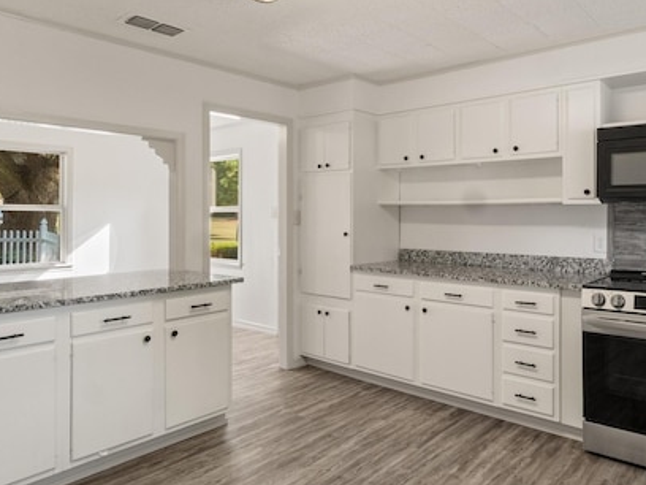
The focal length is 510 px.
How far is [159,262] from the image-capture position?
671cm

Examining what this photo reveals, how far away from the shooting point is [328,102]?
434 cm

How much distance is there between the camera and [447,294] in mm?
3549

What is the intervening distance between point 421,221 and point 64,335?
2.85 m

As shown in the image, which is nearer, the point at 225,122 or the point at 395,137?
the point at 395,137

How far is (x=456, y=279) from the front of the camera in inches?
136

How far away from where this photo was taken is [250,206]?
6.09 metres

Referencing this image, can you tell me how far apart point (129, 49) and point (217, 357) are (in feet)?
6.99

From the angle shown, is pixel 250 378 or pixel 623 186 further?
pixel 250 378

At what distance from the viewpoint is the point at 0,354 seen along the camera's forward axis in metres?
2.53

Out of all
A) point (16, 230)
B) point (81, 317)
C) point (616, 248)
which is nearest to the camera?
point (81, 317)

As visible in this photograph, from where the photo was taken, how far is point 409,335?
381cm

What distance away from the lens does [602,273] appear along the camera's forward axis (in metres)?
3.30

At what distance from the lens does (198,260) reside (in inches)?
156

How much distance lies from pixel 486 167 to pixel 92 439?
312 centimetres

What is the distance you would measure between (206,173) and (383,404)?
2135 mm

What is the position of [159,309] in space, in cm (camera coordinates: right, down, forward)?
(-91, 37, 305)

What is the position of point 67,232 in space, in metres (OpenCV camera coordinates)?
(-2.77, -0.13, 5.99)

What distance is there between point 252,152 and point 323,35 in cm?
287

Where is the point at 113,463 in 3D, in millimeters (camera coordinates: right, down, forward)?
(-1097, 1167, 2963)

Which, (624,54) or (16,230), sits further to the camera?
(16,230)

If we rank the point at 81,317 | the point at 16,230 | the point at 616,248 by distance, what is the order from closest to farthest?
the point at 81,317, the point at 616,248, the point at 16,230

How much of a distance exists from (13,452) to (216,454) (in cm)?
96
